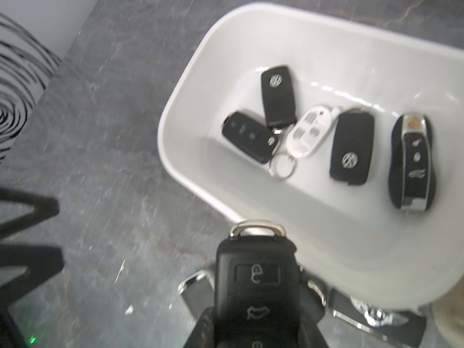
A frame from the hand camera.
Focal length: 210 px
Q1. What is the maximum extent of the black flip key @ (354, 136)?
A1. 6.4 cm

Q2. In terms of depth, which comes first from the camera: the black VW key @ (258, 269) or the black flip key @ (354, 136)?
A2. the black VW key

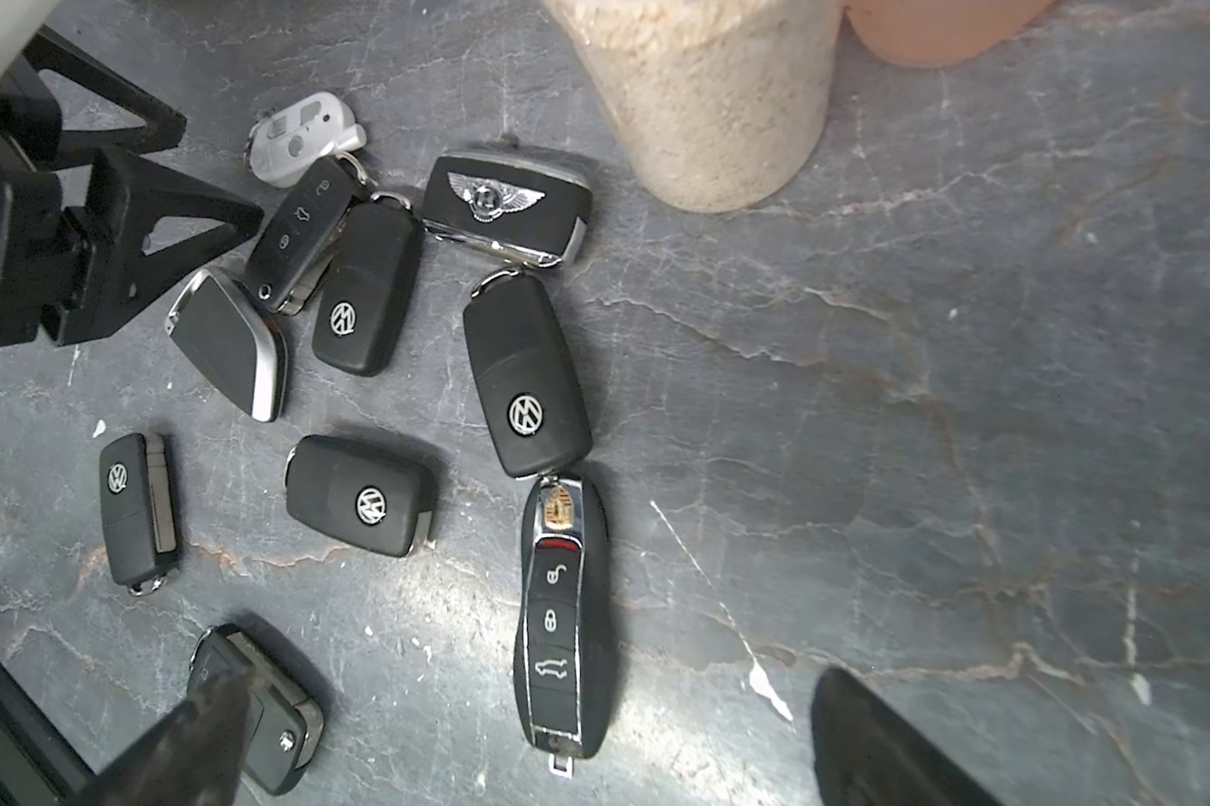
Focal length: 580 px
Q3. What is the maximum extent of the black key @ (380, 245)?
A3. 6.9 cm

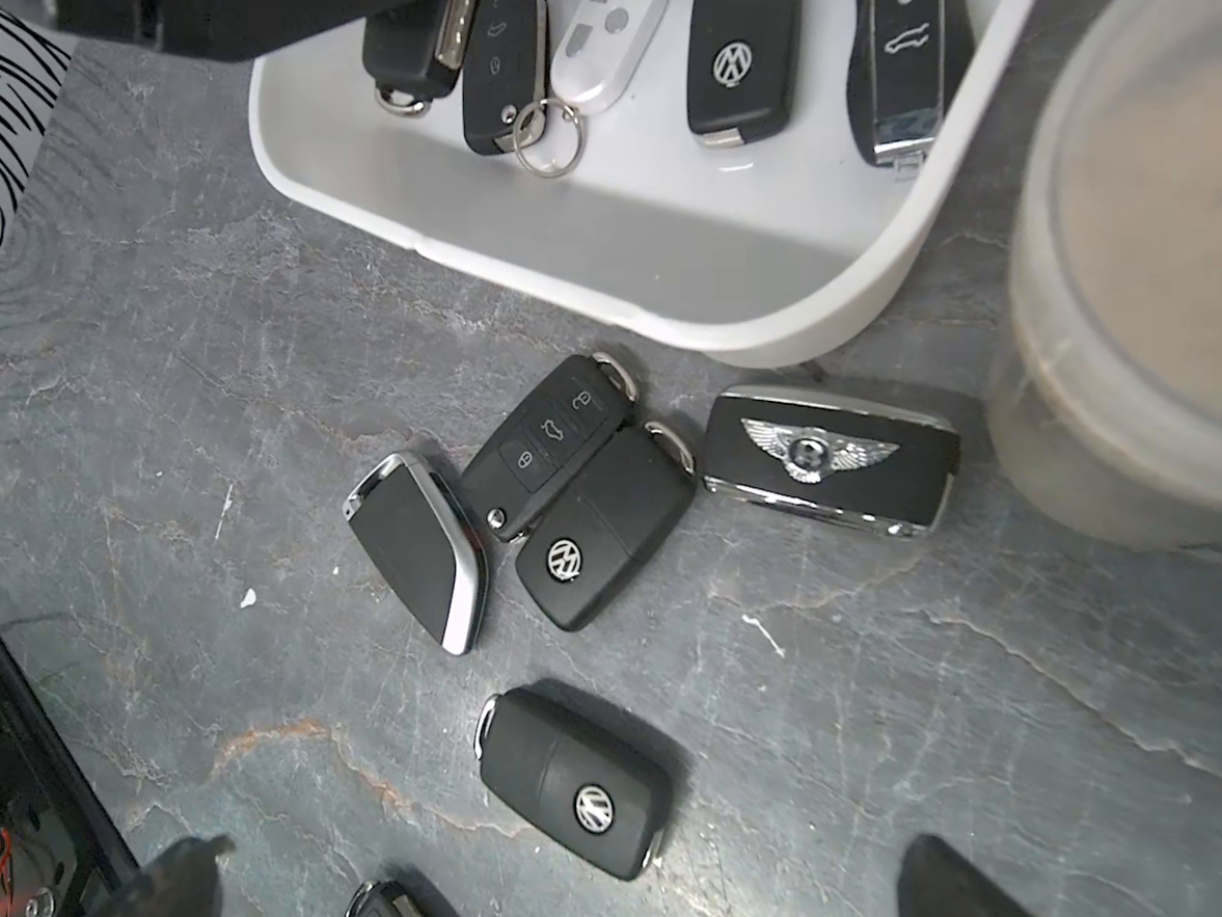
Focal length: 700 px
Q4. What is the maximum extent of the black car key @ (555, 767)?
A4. 6.7 cm

